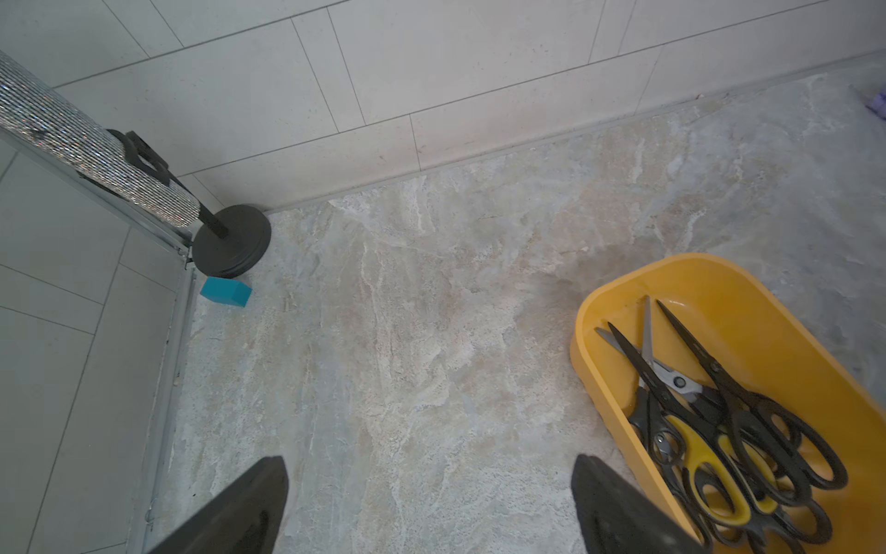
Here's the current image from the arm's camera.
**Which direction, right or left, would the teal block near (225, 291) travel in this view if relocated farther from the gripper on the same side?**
left

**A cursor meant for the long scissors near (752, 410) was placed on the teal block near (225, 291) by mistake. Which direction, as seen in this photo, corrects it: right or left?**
right

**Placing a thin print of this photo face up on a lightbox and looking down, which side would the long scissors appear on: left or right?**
right

